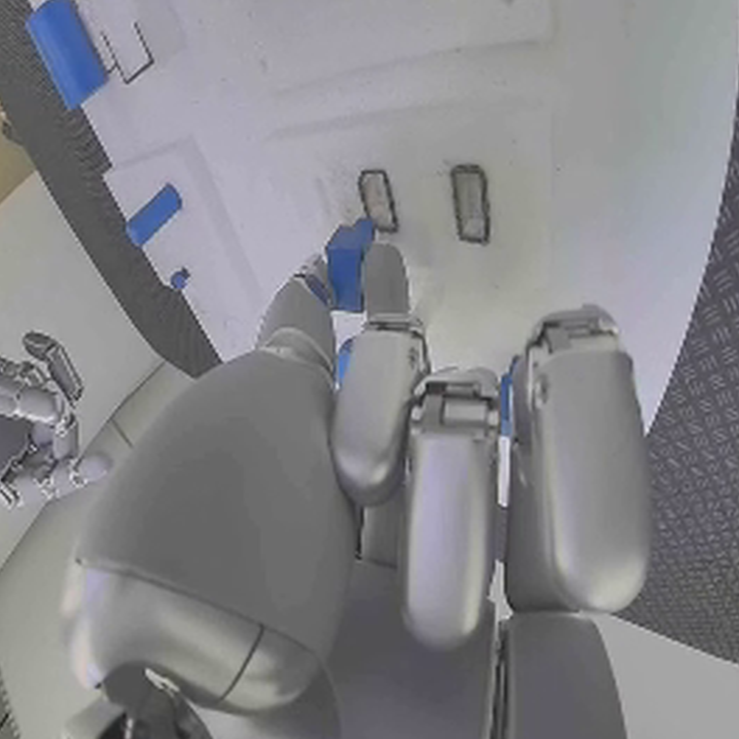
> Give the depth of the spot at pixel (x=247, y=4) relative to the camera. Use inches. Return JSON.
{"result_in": 4.2}
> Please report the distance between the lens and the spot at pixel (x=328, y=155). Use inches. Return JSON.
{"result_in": 5.4}
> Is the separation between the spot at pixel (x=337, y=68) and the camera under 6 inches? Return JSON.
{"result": true}
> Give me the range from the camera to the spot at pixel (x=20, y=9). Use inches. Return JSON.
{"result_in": 6.9}
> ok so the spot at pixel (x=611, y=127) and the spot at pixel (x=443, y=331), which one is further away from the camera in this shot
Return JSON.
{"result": "spot at pixel (x=443, y=331)"}
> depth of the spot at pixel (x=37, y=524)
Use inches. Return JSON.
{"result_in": 44.0}
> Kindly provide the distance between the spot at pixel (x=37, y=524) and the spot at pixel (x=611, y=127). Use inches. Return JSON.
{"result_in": 72.8}
